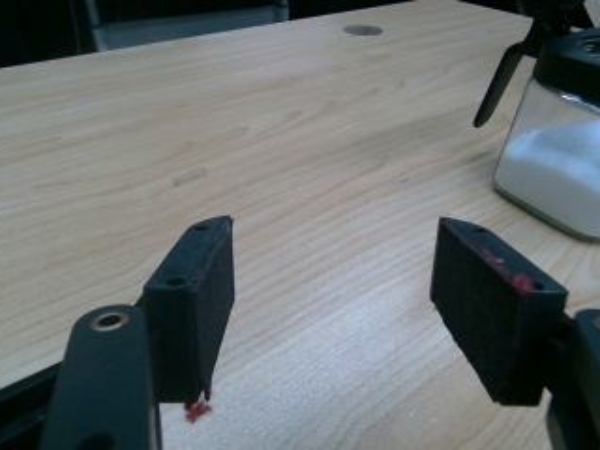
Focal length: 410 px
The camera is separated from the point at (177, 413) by 13.8 centimetres.
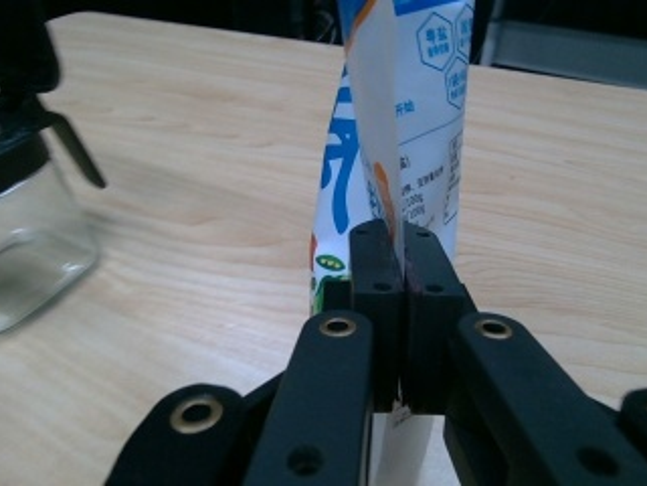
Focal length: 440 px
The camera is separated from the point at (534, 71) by 145.1 centimetres.
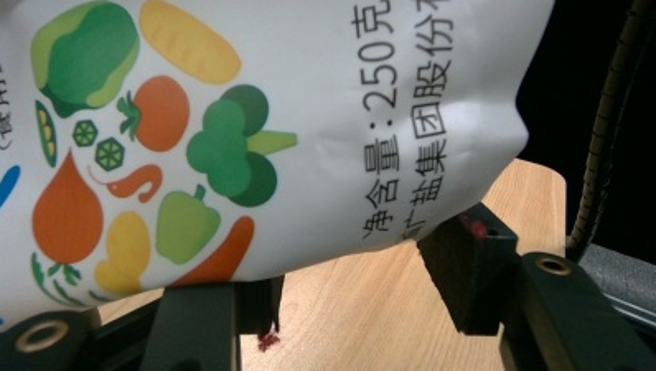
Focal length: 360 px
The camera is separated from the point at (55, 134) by 6.0 centimetres.
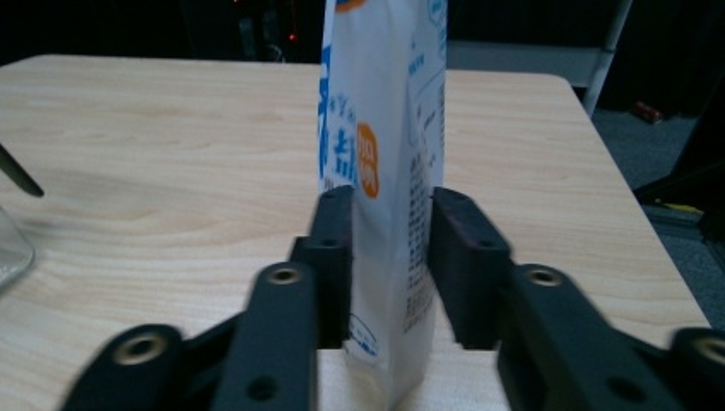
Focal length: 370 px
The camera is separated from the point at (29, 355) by 17.5 centimetres.
